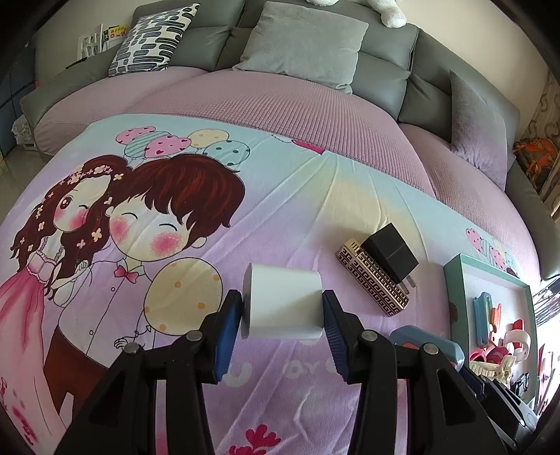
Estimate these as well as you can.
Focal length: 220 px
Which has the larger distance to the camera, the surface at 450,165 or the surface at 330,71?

surface at 330,71

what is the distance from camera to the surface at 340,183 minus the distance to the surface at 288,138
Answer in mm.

-51

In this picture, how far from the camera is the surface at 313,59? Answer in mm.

500

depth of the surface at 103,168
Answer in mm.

194

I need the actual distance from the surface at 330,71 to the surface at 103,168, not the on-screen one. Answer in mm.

683

